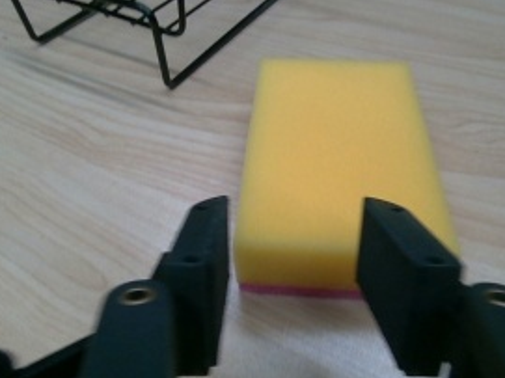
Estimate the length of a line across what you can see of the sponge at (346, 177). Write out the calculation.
Physical span ≈ 7.1 cm
Edge pixels: (243, 177), (438, 177)
Apparent span = 438 - 243 = 195 px
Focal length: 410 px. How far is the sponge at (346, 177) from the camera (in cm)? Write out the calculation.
Distance = focal length * physical span / apparent span = 410 * 7.1 / 195 = 14.9 cm
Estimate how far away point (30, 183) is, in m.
0.183
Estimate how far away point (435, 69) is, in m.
0.234
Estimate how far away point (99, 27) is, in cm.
27.2
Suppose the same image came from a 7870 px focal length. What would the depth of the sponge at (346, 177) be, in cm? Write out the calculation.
Distance = focal length * physical span / apparent span = 7870 * 7.1 / 195 = 286.5 cm
